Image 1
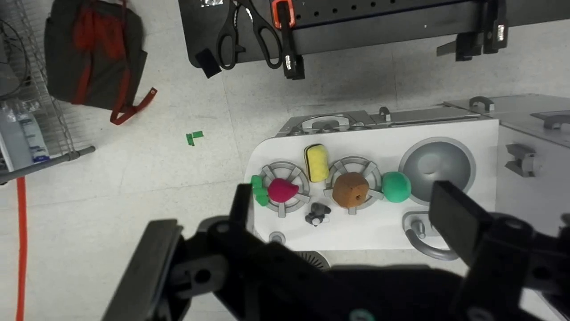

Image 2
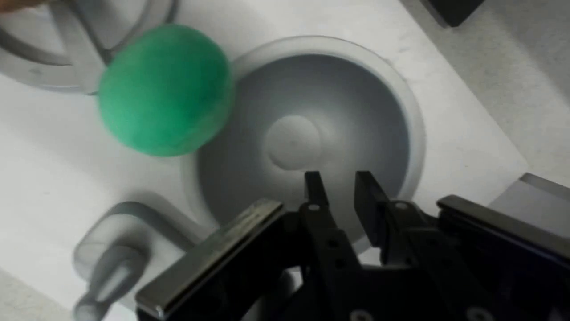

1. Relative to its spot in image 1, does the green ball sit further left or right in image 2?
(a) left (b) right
a
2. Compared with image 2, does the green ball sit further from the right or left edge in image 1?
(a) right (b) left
b
